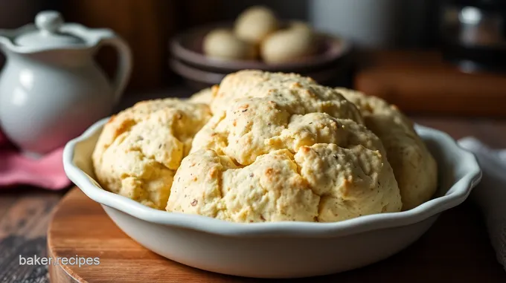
Q1. Looking at this photo, what's the depth of the pitcher lid? Give it in metres.
A1. 0.792 m, roughly.

Q2. Can you measure the ceramic pie dish near (277, 238) to the scone near (283, 166)? Give it in metres.
A2. My estimate is 0.048 m.

Q3. Which is the far one, the scone near (283, 166) or the pitcher handle?
A3. I'd go with the pitcher handle.

